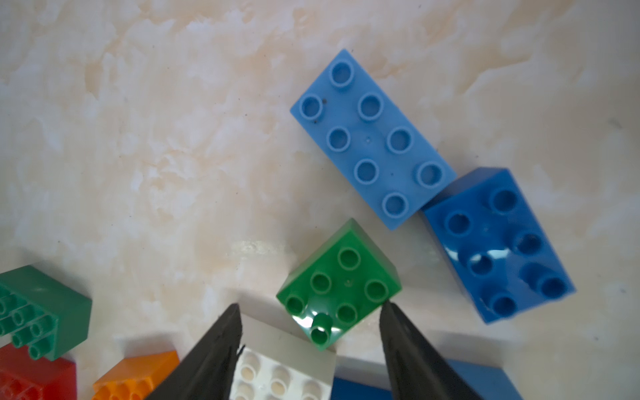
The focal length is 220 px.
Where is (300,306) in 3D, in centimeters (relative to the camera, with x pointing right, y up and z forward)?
(-0.6, -4.7, 10.0)

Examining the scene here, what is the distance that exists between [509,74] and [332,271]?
105mm

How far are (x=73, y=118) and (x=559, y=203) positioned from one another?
0.883ft

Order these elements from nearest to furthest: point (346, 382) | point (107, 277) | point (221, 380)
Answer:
point (221, 380) < point (346, 382) < point (107, 277)

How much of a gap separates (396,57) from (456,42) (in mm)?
24

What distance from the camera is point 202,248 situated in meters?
0.13

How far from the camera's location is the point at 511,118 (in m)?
0.09

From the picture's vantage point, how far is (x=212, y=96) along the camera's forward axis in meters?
0.12

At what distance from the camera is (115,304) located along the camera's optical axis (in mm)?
154

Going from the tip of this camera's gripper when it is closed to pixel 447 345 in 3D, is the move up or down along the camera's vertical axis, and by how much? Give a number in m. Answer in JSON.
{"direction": "down", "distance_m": 0.018}

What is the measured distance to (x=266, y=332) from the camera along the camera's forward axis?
125 mm

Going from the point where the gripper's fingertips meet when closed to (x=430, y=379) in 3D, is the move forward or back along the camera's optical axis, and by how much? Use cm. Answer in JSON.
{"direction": "back", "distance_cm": 3.5}

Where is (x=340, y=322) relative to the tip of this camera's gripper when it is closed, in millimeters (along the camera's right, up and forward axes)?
(11, 0, -1)

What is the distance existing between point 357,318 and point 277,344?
5.3 centimetres

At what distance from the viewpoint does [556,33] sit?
8.8 cm

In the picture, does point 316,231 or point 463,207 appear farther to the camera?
point 316,231

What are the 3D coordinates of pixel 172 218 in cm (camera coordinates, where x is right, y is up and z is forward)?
(-8.6, -1.4, 13.7)

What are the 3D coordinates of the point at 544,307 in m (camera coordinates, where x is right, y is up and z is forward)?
(0.102, -0.047, 0.099)

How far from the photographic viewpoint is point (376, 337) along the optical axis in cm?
11.8

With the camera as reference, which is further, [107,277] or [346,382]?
[107,277]

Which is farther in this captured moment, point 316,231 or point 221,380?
point 316,231

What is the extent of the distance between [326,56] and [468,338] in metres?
0.14

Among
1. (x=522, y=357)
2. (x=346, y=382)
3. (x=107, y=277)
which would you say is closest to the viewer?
(x=522, y=357)

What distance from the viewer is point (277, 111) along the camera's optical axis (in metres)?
0.12

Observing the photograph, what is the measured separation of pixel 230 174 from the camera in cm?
12.6

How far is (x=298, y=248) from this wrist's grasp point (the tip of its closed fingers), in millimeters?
36

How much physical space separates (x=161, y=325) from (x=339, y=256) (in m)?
0.14
